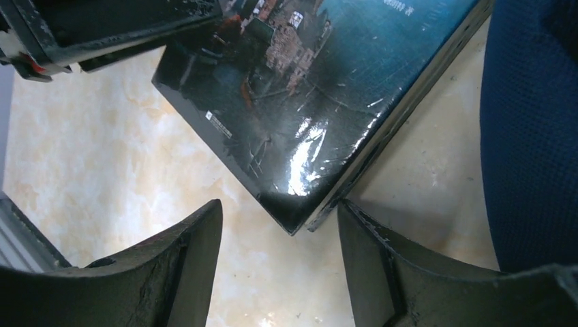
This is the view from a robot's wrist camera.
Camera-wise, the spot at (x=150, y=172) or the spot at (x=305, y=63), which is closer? the spot at (x=305, y=63)
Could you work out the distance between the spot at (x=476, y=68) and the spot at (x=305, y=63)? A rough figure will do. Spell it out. seventy-three millimetres
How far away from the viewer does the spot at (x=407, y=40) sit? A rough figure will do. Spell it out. one hundred fifteen millimetres
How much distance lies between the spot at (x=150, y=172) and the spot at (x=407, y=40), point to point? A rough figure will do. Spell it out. two hundred eight millimetres
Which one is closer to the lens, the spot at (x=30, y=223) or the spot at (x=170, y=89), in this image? the spot at (x=170, y=89)
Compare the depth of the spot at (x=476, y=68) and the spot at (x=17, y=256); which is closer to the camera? the spot at (x=476, y=68)
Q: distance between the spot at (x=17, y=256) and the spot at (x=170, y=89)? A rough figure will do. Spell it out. three hundred eighty-seven millimetres
